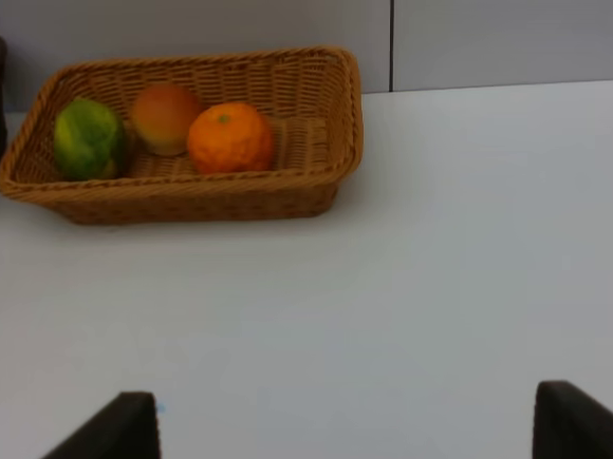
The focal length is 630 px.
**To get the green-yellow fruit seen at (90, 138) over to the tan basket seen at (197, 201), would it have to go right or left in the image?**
right

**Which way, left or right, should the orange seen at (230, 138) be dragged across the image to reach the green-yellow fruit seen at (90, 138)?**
left

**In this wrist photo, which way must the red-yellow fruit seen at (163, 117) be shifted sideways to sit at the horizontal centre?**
right

